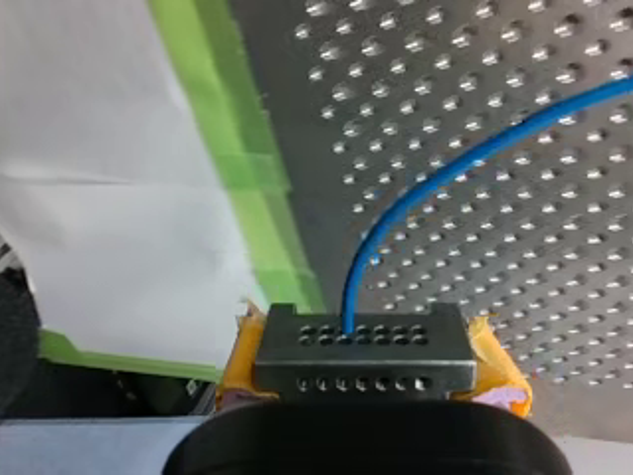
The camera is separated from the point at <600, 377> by 14.1 in.
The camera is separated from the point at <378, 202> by 12.6 in.
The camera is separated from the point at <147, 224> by 16.0 in.
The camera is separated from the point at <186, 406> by 41.0 in.
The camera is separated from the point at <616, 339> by 13.0 in.
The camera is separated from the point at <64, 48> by 12.9 in.
